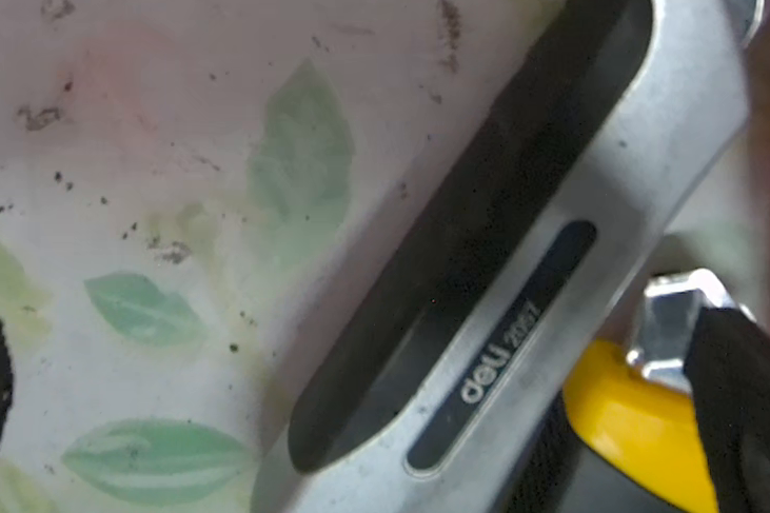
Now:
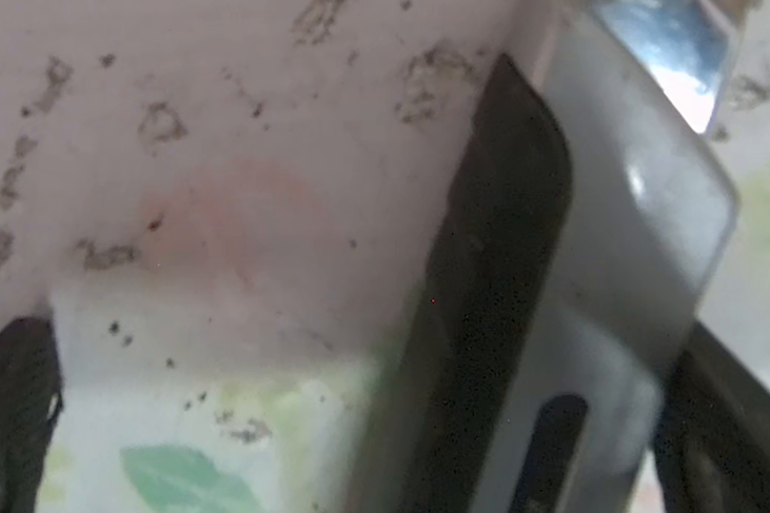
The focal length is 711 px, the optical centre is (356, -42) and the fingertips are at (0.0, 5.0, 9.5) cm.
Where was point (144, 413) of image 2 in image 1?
[95, 247]
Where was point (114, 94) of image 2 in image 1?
out of view
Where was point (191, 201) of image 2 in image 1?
[89, 62]
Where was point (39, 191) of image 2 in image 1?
out of view
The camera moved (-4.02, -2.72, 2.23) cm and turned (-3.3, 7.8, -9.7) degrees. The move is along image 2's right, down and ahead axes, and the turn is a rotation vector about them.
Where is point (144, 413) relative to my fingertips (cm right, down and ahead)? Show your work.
Match in image 1: (95, 247)
Lens distortion: small
Without the rotation = (95, 247) rotated by (3.3, -7.8, 9.7) degrees = (-59, 160)
Shift in y = 160 − 413 = -253 px
Pixels from centre = 160 − (-42) = 202 px
Depth = (focal length × move down − pixels from centre × move ahead) / shift = (711 × (-2.72) − 202 × 2.23) / (-253) = (-1933.92 − 450.46) / (-253) = -2384.38 / (-253) = 9.4 cm
Right of the camera ≈ -2.8 cm
Down from the camera ≈ 5.7 cm
From the fingertips = (right, down, depth) − fingertips = (-2.8, 5.7, 9.4) − (0.0, 5.0, 9.5) = (-2.8, 0.7, -0.1) cm
Is that point where the fingertips would close? maybe
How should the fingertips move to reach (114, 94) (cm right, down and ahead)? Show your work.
Match in image 1: out of view, so can't triangulate
Depth by eye ≈ 8.3 cm
Right of the camera = (x − centre x) × depth / focal length = (114 − 356) × 8.3 / 711 = -2.8 cm
Down from the camera = (y − centre y) × depth / focal length = (94 − (-42)) × 8.3 / 711 = 1.6 cm
From the fingertips = (right, down, depth) − fingertips = (-2.8, 1.6, 8.3) − (0.0, 5.0, 9.5) = (-2.8, -3.4, -1.2) cm
Is that point where the fingertips would close? no
